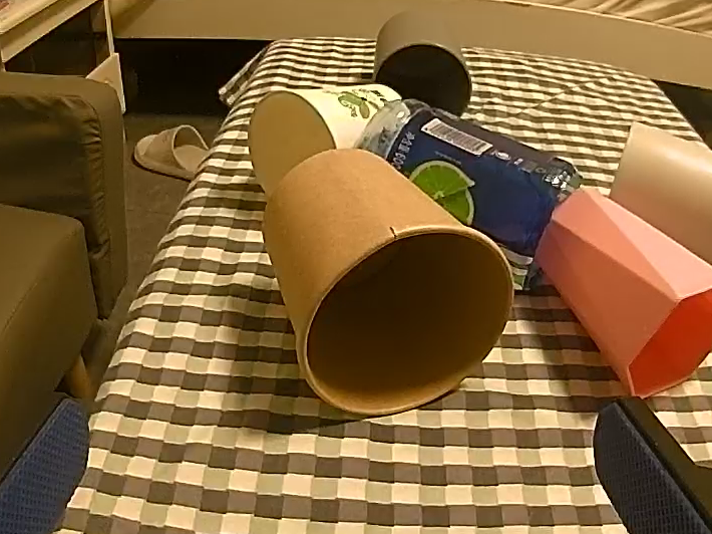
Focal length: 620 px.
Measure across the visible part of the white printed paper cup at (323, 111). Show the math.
Physical size ≈ 8.6 cm
Opposite edges: (250, 155), (372, 83)
Size in pixels = √((372 - 250)² + (155 - 83)²) = 142 px
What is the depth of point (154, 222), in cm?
119.1
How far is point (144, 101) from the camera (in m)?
1.588
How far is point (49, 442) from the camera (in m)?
0.091
